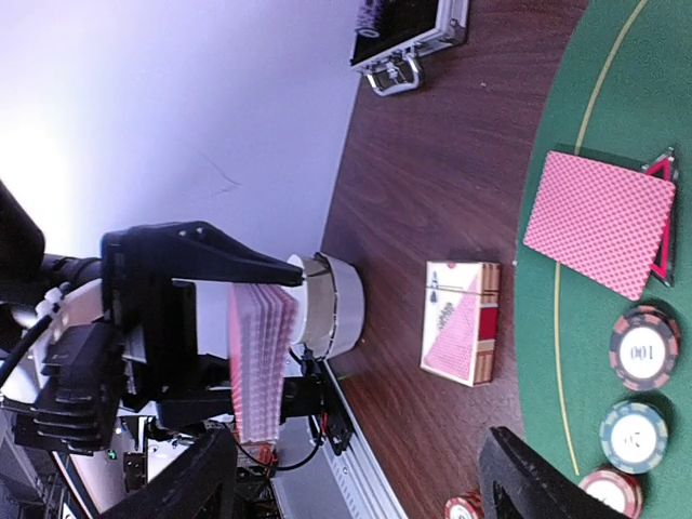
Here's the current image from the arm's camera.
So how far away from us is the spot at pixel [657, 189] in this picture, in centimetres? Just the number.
13.7

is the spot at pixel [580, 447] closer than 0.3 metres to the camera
yes

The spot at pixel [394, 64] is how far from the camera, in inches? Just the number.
14.6

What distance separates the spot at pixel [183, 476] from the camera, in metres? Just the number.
0.066

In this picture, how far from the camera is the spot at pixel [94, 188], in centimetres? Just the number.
48.8

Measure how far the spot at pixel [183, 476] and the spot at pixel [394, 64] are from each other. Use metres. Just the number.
0.411

